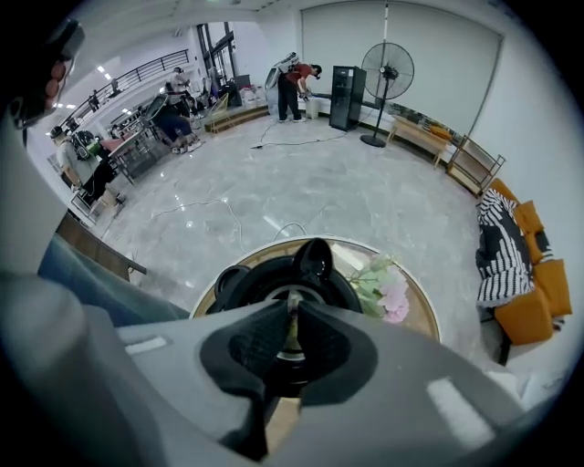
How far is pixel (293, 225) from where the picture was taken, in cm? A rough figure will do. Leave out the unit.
94

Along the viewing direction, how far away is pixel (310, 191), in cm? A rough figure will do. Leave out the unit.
113

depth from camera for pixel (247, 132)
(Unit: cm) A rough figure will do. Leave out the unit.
208

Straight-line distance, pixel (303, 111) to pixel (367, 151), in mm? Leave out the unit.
2268

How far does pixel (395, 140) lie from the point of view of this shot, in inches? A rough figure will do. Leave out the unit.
76

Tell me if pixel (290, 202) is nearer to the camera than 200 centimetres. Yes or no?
yes

